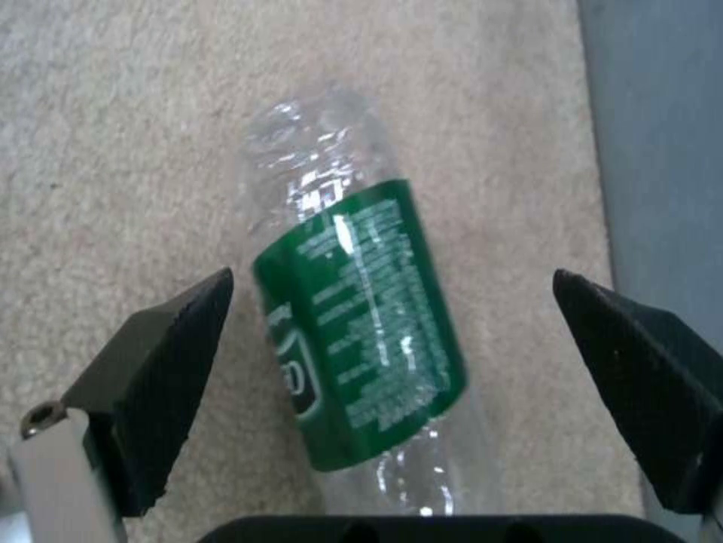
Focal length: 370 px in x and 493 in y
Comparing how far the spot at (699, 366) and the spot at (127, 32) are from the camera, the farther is the spot at (127, 32).
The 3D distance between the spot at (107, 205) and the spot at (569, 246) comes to 11.0 in.
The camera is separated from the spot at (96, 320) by 4.9 in.
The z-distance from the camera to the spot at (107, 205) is 5.2 in.
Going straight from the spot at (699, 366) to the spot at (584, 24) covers 13.3 in.
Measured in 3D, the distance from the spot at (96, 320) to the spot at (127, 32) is 3.3 in.
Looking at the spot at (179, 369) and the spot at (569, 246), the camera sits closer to the spot at (179, 369).
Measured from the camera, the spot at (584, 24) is 13.0 in away.
